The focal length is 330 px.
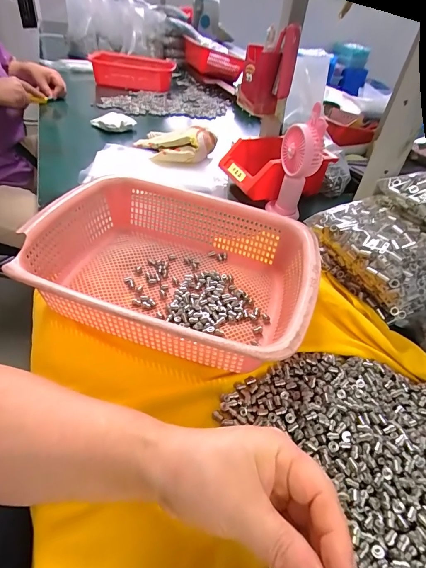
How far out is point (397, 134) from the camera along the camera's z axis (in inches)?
15.87

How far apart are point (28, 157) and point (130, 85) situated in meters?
0.447

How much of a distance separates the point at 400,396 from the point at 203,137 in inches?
21.68

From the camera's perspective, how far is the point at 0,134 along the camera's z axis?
899 mm

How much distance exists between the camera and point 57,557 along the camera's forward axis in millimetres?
214

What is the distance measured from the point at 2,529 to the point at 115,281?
29.3 centimetres

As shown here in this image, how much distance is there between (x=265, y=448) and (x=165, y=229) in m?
0.338

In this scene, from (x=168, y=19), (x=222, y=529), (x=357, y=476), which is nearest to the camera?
(x=222, y=529)

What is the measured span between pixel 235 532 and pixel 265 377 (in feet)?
0.562

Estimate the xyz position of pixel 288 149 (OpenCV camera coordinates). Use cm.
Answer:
(11.6, -20.8, 51.3)

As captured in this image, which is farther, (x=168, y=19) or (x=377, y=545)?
(x=168, y=19)

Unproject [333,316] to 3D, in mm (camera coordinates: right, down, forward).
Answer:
(142, 38, 390)

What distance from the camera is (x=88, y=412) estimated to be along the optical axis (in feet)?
0.725

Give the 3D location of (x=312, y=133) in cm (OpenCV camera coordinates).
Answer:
(14.3, -21.6, 47.7)

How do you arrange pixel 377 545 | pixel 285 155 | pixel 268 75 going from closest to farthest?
pixel 377 545 < pixel 285 155 < pixel 268 75

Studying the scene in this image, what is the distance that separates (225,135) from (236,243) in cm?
82.1

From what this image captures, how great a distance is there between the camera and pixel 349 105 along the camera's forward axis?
2.892 ft

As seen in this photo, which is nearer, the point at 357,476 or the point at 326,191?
the point at 357,476

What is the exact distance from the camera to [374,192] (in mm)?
442

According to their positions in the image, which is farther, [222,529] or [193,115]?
[193,115]

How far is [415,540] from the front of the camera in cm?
23.2

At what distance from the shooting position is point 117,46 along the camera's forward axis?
1.423 meters

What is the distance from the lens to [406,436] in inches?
10.99
